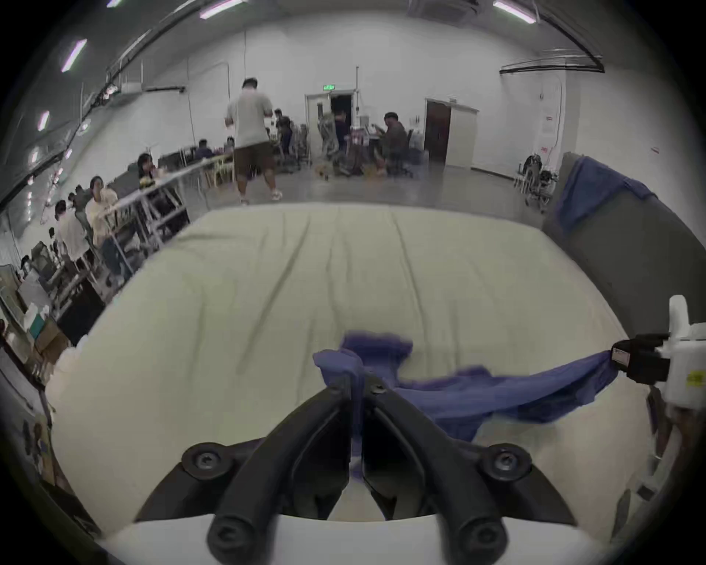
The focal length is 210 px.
<question>Roughly how far is the spot at pixel (446,163) from the spot at pixel (309,319) in the actual scene?</question>
<answer>Around 23.2 feet.</answer>
<question>is the spot at pixel (171,257) more distant from the lens than the spot at pixel (198,168)</question>
<answer>No.</answer>
<question>What depth does the camera see the spot at pixel (353,272) at?</question>
<answer>Around 1.8 feet.</answer>
